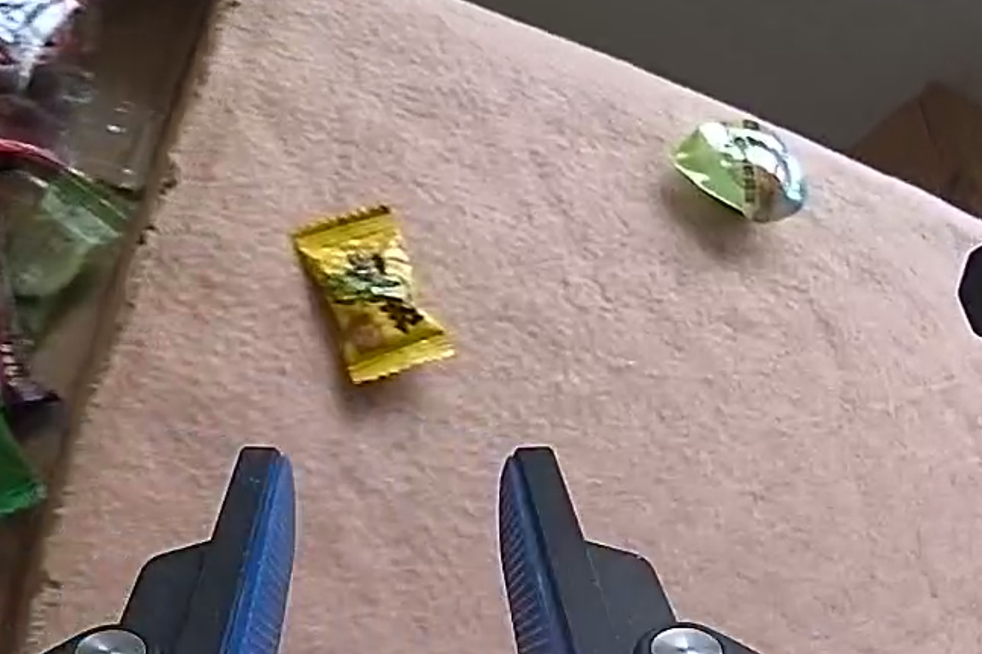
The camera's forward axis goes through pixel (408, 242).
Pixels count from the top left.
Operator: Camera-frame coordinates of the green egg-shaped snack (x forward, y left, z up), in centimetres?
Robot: (30.4, -11.7, 2.3)
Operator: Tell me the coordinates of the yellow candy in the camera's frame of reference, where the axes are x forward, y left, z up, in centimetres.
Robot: (24.4, 0.6, -1.5)
